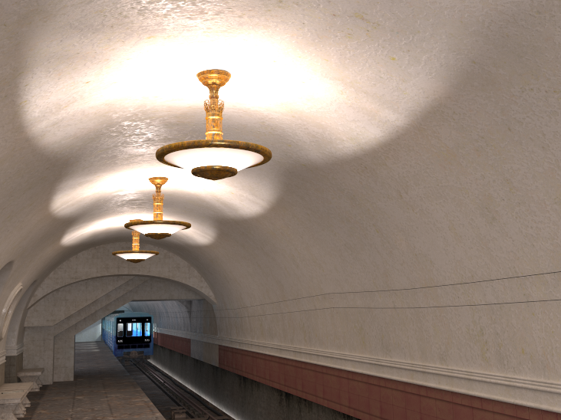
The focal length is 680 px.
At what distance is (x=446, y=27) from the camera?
4.53 metres

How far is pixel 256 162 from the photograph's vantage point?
606 cm

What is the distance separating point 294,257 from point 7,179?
227 inches

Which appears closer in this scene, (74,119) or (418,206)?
(74,119)

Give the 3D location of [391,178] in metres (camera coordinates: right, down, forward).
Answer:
(1.16, -0.33, 7.12)

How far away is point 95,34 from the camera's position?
15.2 ft

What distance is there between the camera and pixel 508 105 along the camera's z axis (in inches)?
194

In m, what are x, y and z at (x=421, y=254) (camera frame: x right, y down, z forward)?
(1.59, 0.51, 7.63)

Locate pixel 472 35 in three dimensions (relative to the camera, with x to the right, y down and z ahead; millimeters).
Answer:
(1282, -1167, 4489)

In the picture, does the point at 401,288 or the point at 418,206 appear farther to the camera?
the point at 401,288

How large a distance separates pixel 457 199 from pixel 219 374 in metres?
16.0

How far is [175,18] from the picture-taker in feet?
15.7

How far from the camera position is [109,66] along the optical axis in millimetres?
5352

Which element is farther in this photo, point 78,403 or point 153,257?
point 153,257

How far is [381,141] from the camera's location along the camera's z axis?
6.59 meters

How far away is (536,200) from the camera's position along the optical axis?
17.8 feet

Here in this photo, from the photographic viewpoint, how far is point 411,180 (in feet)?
22.4

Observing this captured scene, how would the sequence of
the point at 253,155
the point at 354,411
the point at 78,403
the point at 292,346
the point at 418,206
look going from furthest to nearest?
the point at 78,403 > the point at 292,346 > the point at 354,411 > the point at 418,206 > the point at 253,155

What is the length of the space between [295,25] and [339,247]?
5.05m

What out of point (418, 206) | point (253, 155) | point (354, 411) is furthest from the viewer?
point (354, 411)

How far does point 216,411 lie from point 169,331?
1328cm

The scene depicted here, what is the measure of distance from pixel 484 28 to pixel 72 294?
17686 millimetres

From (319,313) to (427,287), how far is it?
4105 mm
